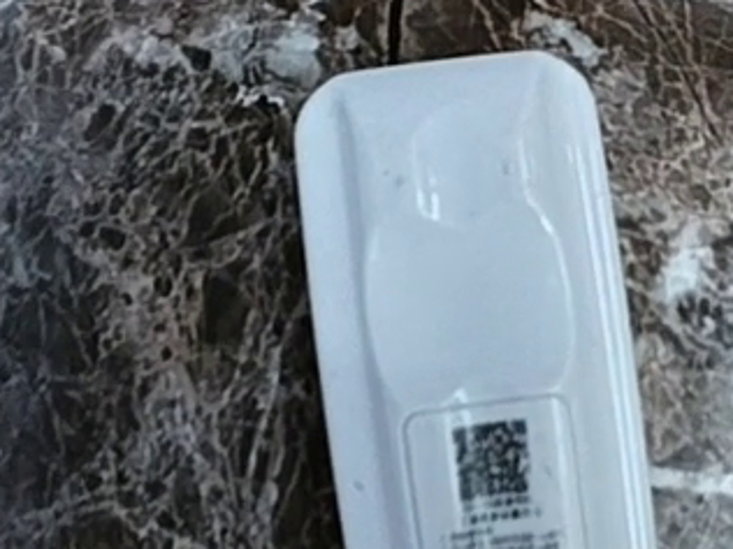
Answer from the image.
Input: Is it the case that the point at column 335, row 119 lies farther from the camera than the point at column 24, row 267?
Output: No
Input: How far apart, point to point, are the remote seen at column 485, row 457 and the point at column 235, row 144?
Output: The distance is about 7cm.
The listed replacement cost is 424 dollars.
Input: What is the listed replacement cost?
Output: The listed replacement cost is 424 dollars.
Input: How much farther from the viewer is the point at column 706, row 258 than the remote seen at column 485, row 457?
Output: 2cm more distance.
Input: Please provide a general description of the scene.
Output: A glossy white elongated device, which appears to be a remote control seen from the back, rests on a dark brown, marble-like surface with pale veins. A label with a square black-and-white code is visible on the device, and its lower end extends beyond the edge of the photo.
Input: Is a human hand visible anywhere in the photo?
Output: No, there is no human hand visible in the photo.
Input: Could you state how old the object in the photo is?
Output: The age of the object cannot be determined from the photo.
